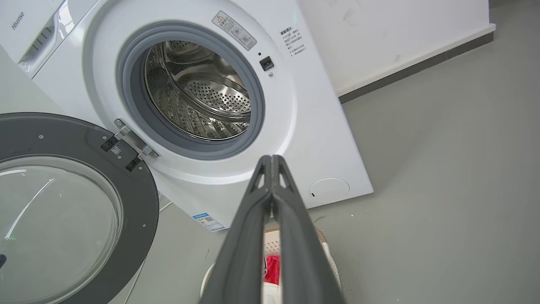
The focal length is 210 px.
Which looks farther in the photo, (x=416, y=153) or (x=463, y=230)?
(x=416, y=153)

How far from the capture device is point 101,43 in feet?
1.342

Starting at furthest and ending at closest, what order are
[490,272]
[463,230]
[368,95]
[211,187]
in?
[368,95] > [211,187] > [463,230] > [490,272]

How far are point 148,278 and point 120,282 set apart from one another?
45.6 centimetres

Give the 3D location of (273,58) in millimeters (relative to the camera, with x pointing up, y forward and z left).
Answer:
(176, 400, -10)

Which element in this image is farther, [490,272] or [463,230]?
[463,230]

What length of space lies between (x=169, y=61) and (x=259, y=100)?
0.546 metres

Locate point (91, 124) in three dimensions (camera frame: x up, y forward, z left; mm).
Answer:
(62, 484, 417)

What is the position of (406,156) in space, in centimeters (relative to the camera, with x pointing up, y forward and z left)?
(-2.1, 66.1, -44.6)

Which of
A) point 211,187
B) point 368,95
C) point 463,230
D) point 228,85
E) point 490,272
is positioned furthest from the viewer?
point 368,95

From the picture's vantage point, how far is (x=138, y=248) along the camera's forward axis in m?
0.533

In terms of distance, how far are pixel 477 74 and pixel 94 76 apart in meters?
1.211

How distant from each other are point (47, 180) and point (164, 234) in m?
0.740

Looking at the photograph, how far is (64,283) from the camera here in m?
0.426

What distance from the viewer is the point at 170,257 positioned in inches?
35.51

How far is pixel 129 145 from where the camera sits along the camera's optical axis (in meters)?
0.542

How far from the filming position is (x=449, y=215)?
19.19 inches

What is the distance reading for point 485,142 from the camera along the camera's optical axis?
0.559m

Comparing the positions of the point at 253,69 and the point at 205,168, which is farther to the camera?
the point at 205,168

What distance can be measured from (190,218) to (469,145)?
44.25 inches

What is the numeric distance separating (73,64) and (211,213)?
547mm

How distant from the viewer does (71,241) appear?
43.3 centimetres

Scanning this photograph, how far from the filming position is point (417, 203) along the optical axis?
54.5 cm
